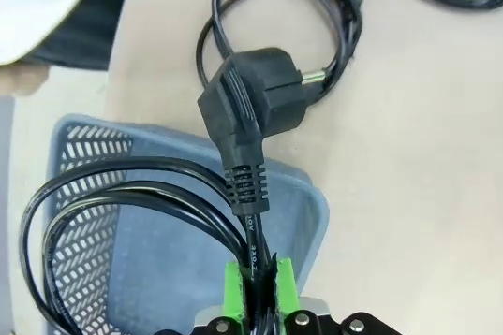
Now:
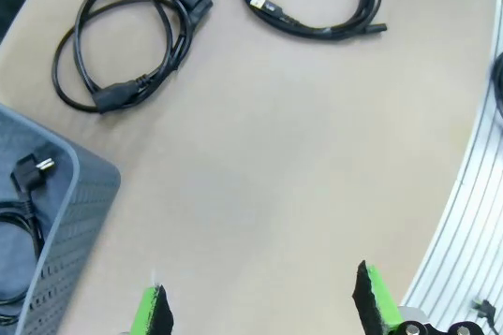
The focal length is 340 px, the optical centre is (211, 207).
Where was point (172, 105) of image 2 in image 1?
[354, 96]
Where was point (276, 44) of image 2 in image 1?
[439, 17]
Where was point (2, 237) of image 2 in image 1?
[178, 263]
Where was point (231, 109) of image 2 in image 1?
[414, 94]
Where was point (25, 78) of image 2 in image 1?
[163, 87]
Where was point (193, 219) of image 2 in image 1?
[392, 214]
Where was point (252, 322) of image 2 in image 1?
[446, 301]
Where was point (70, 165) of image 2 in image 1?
hidden
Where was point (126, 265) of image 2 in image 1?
[328, 269]
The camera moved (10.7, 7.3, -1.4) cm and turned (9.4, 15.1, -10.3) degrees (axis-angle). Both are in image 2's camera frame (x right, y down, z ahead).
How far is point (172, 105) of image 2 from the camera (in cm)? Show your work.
In image 1: (354, 96)
Lens distortion: too large to triangulate
Depth ≈ 34.7 cm
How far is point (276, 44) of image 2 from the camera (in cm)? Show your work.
In image 1: (439, 17)
Lens distortion: too large to triangulate
Depth ≈ 33.6 cm
